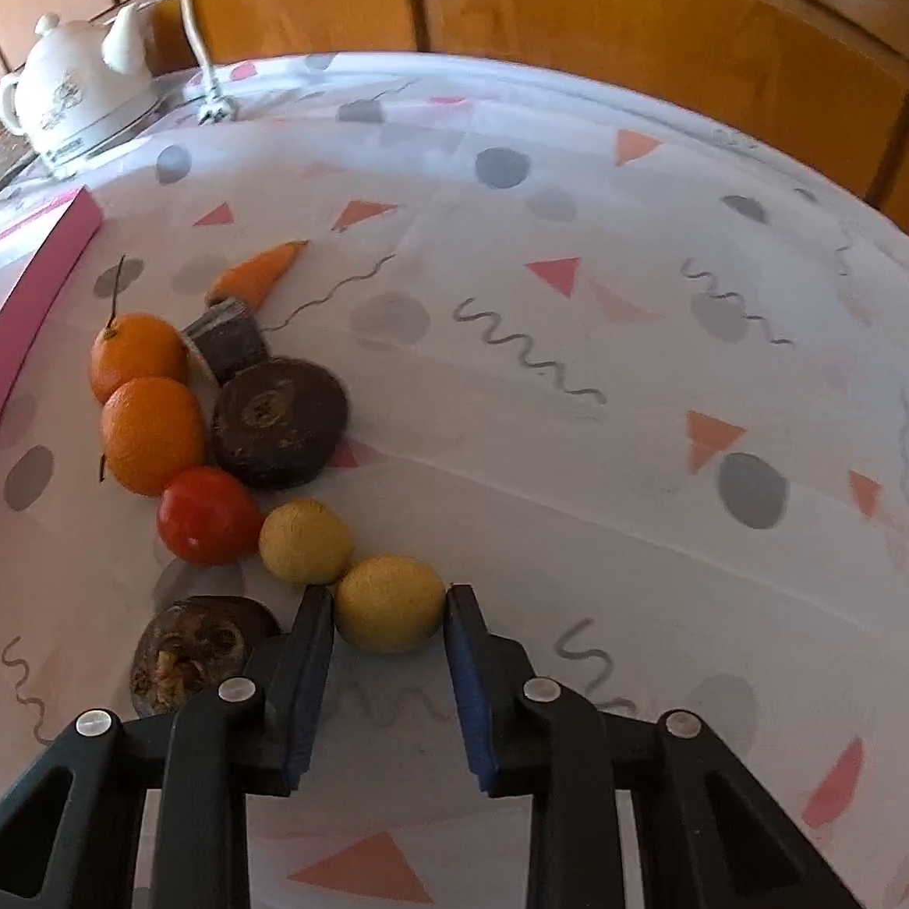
Sweeping sideways from the photo's centre, which direction gets you to the edge without ever passing the tomato at (207, 515), left or right?
Right
On a mirror-reversed display of this view, which side of the tomato at (207, 515) would the yellow fruit at (390, 603) show up on, left or right?
Left
